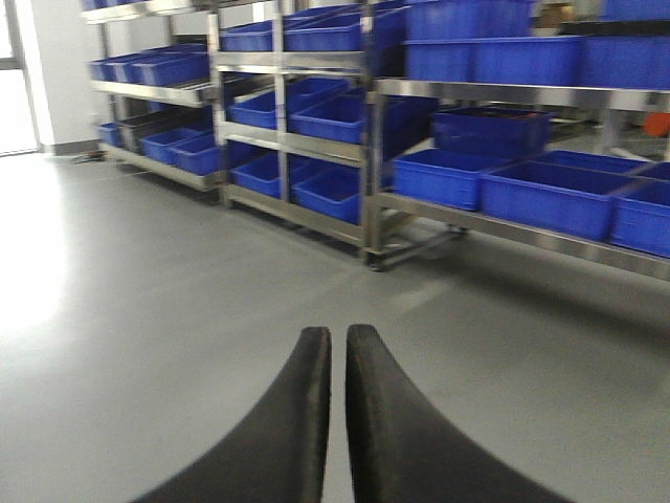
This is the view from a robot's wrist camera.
Query: Point to any racks, then give the depth in meters.
Result: (366, 156), 2.31m
Query: What's the distance to the spot at (115, 227) from the camera position (meters)? Number only.
Result: 3.10
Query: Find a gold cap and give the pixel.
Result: Not in view.
